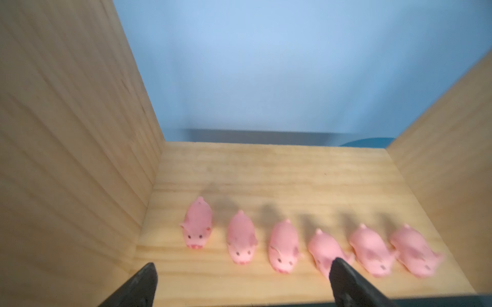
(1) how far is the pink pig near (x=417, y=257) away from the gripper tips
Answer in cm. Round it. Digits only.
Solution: 21
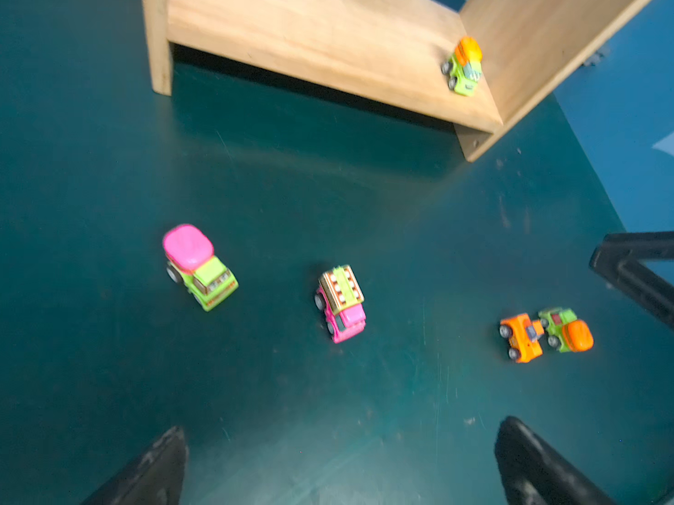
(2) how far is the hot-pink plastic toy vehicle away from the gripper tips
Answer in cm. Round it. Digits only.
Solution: 15
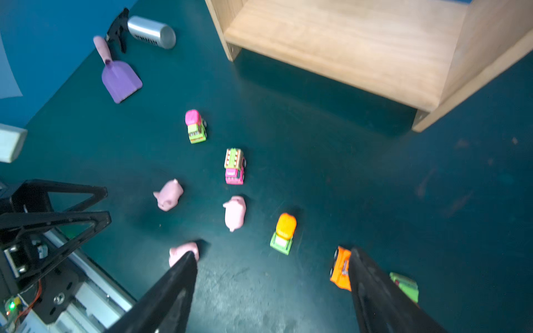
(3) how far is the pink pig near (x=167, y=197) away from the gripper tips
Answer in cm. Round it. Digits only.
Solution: 27
